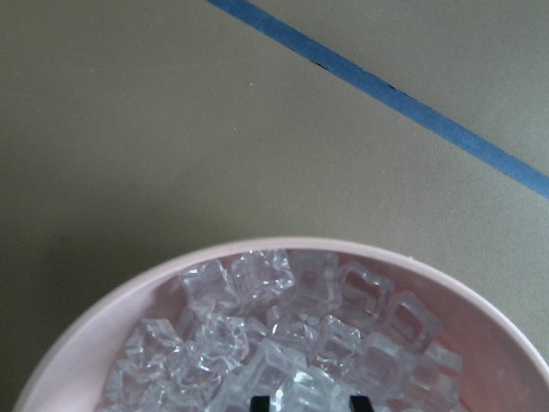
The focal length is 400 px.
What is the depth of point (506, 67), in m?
0.210
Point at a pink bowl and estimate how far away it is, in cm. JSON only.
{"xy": [506, 373], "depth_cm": 14.9}
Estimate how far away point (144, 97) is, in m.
0.213
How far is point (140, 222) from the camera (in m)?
0.221
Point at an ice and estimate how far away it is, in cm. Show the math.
Position in the image: (410, 325)
Endpoints: (388, 305), (431, 339)
Span in the image = sqrt((431 - 388)^2 + (339 - 305)^2) = 55 px
Real span: about 2.4 cm
Depth = focal length * real span / span in the image = 400 * 2.4 / 55 = 17.5 cm
